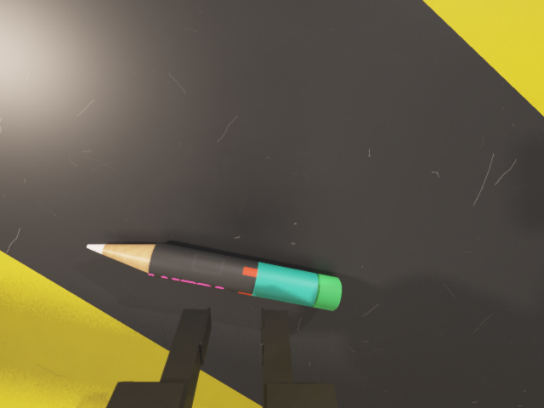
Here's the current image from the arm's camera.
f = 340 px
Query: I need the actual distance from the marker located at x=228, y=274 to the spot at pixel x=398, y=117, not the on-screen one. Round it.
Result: approx. 4 inches
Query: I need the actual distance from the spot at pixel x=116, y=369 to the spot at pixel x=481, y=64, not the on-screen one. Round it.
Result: approx. 9 inches
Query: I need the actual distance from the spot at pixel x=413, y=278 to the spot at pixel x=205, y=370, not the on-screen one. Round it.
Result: approx. 5 inches
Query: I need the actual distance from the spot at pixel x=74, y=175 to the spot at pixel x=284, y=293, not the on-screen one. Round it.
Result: approx. 4 inches
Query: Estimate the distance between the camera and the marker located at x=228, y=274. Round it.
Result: approx. 6 inches
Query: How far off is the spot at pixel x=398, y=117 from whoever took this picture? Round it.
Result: approx. 6 inches
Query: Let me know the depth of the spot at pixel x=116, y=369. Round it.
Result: approx. 7 inches
